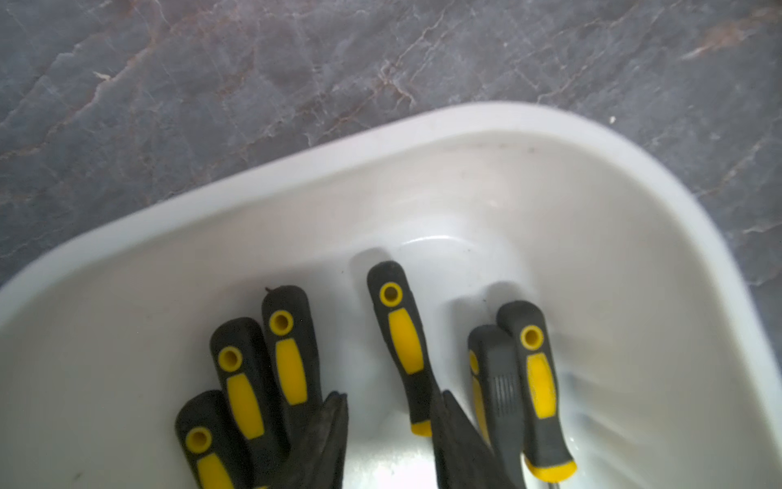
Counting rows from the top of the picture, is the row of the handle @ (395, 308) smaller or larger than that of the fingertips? smaller
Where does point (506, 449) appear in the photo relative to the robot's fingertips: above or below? below
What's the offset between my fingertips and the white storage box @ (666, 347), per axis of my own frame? 2.6in right, then 1.5in up, then 0.6in back
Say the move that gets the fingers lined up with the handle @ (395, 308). 0.1in right, then 1.0in up
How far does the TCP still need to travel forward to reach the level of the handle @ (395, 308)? 0.7in
